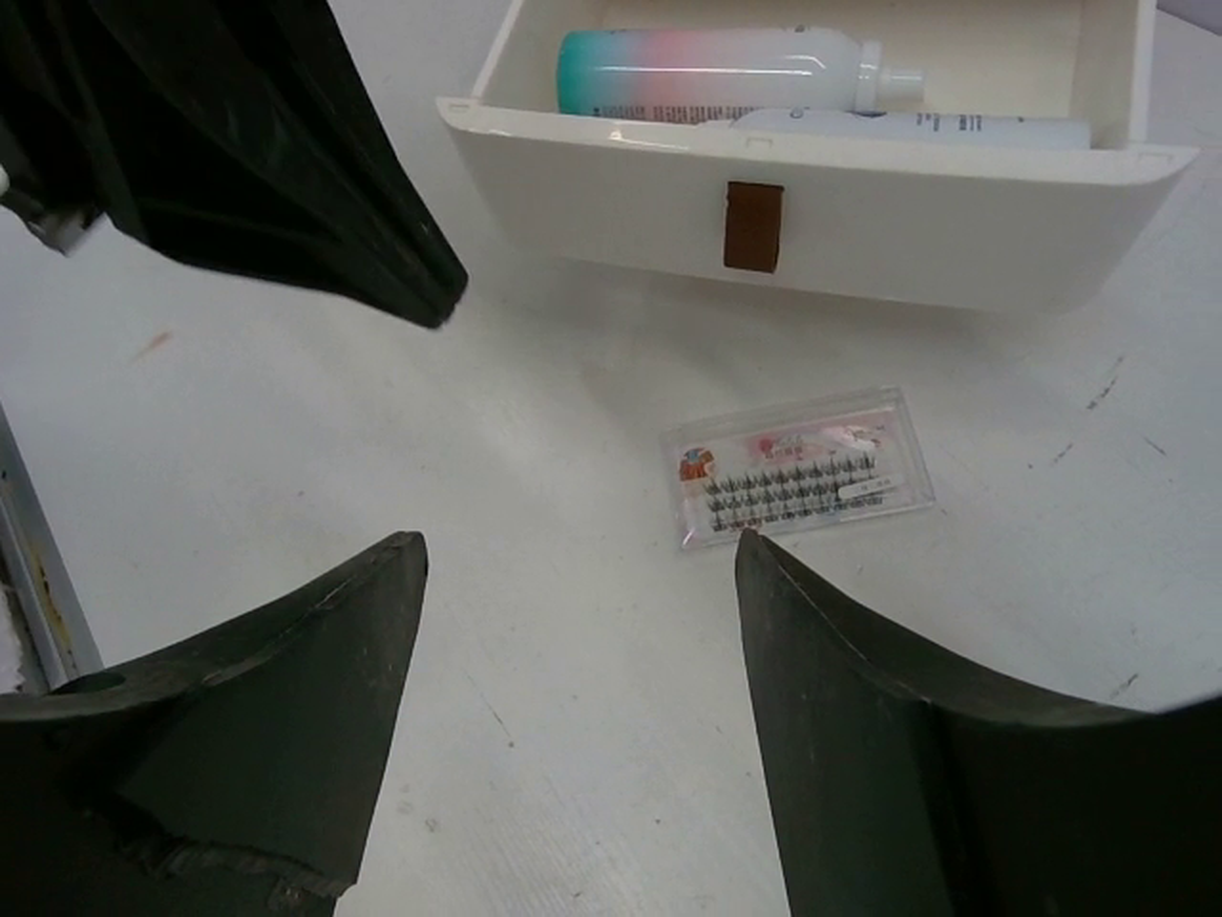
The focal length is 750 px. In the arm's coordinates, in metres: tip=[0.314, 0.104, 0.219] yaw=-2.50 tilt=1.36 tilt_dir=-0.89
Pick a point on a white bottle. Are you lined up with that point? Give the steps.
White bottle: pixel (917, 128)
Where the gripper would land if lowered straight down: (675, 714)
Offset right in the image ~ 0.109 m
Offset up in the image ~ 0.186 m
Image right, in the arm's axes = (cos(yaw), sin(yaw)) = (cos(-2.50), sin(-2.50)) = (-0.801, -0.598)
Image up, in the arm's axes = (-sin(yaw), cos(yaw)) = (0.598, -0.801)
Move = offset right * image right + offset up * image up = 0.109 * (-0.801, -0.598) + 0.186 * (0.598, -0.801) = (0.024, -0.214) m
Target = tip + move = (0.314, 0.104) + (0.024, -0.214) = (0.338, -0.110) m
Distance to move = sqrt(0.024**2 + (-0.214)**2) = 0.215 m
Lined up (within 0.02 m)? 0.215 >= 0.02, so no
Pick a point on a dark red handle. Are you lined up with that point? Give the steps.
Dark red handle: pixel (755, 226)
Where the gripper would land if lowered straight down: (675, 714)
Offset right in the image ~ 0.047 m
Offset up in the image ~ 0.157 m
Image right, in the arm's axes = (cos(yaw), sin(yaw)) = (cos(-2.50), sin(-2.50)) = (-0.801, -0.598)
Image up, in the arm's axes = (-sin(yaw), cos(yaw)) = (0.598, -0.801)
Move = offset right * image right + offset up * image up = 0.047 * (-0.801, -0.598) + 0.157 * (0.598, -0.801) = (0.056, -0.154) m
Target = tip + move = (0.314, 0.104) + (0.056, -0.154) = (0.370, -0.050) m
Distance to move = sqrt(0.056**2 + (-0.154)**2) = 0.164 m
Lined up (within 0.02 m)? 0.164 >= 0.02, so no
